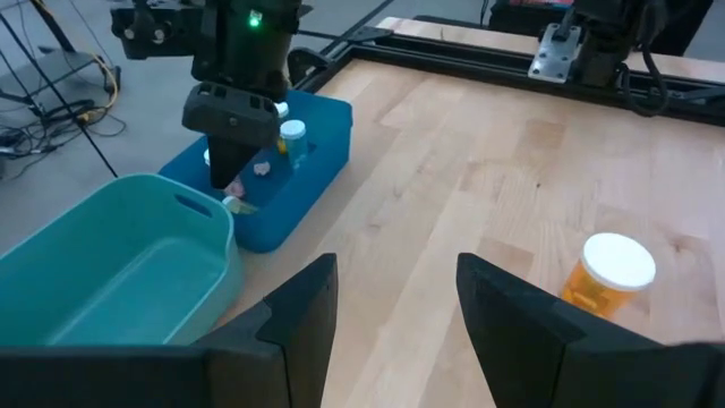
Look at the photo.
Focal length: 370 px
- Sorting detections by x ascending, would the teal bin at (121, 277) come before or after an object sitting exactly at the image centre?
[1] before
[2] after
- [1]
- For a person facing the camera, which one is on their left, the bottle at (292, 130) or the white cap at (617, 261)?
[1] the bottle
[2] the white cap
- [2]
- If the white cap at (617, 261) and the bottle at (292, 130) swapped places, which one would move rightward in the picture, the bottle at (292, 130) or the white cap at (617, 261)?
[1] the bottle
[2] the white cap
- [1]
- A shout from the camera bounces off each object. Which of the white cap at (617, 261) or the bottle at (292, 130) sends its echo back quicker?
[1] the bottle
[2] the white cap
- [2]
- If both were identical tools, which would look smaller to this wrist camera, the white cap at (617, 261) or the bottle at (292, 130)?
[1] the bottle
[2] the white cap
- [1]
